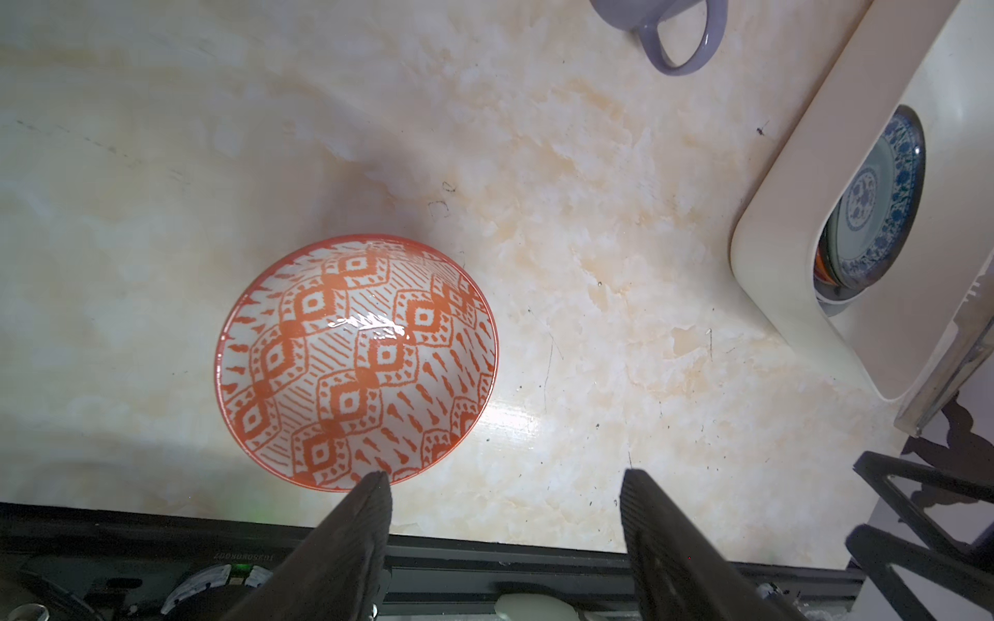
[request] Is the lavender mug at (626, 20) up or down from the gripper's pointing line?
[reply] Go up.
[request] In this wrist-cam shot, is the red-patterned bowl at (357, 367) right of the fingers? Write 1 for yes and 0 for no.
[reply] 0
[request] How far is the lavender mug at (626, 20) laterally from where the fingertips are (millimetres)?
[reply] It comes to 91 millimetres to the right.
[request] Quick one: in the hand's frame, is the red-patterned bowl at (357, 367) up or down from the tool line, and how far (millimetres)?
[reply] Shift 26 millimetres down.
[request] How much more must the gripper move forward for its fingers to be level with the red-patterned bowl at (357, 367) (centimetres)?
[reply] Around 9.1 centimetres to go.
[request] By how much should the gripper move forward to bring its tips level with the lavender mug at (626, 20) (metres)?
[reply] 0.232 metres or so.
